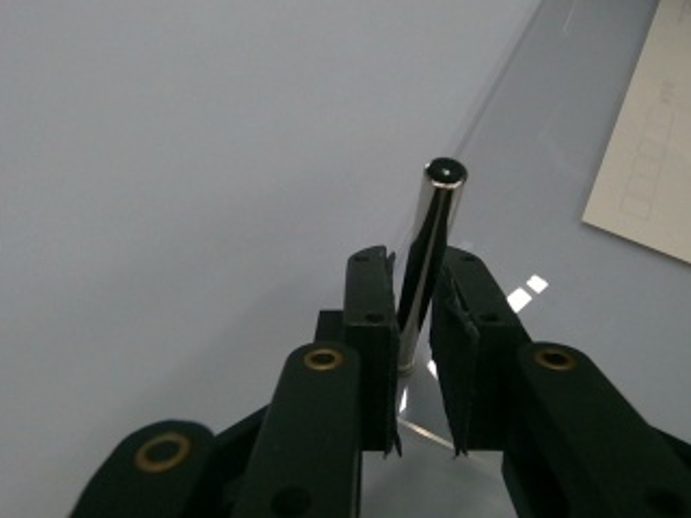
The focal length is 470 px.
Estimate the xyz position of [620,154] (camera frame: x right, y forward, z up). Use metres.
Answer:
(0.100, 0.165, 0.038)

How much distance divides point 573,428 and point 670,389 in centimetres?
8.4

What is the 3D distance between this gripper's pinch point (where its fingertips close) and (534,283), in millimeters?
49

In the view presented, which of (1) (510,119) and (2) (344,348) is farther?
(1) (510,119)

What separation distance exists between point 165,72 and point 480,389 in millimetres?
187

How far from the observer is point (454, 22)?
0.715 ft

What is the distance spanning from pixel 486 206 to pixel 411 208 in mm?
25

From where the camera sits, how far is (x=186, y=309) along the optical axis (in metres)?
0.134

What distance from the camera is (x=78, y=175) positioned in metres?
0.165

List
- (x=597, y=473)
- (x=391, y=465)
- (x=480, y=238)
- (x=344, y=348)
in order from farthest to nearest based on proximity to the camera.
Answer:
(x=480, y=238), (x=391, y=465), (x=344, y=348), (x=597, y=473)

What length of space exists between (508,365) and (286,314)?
0.072m

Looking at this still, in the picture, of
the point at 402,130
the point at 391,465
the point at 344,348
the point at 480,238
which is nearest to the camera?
the point at 344,348

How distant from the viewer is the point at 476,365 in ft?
0.246

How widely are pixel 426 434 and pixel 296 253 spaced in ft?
0.211

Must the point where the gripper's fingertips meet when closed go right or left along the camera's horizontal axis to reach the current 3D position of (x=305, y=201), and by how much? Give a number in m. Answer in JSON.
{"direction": "left", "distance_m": 0.026}

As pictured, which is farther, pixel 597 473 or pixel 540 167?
pixel 540 167

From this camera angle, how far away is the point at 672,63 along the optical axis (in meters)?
0.196

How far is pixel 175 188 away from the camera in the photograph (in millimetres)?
161

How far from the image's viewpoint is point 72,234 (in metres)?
0.150

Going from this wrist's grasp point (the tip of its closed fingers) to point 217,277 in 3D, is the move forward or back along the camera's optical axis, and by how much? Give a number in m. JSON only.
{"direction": "forward", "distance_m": 0.027}

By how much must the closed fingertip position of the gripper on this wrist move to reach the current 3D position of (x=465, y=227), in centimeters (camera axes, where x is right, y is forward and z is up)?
(2.5, 3.6, 1.8)

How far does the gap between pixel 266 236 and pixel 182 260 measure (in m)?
0.026

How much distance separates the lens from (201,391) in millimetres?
120

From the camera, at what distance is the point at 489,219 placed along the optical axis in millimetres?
150

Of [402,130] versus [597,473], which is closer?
[597,473]

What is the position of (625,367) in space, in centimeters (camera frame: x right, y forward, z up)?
(7.4, 12.1, -2.9)

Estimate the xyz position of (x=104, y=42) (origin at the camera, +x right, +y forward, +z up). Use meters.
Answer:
(-0.108, 0.214, 0.098)
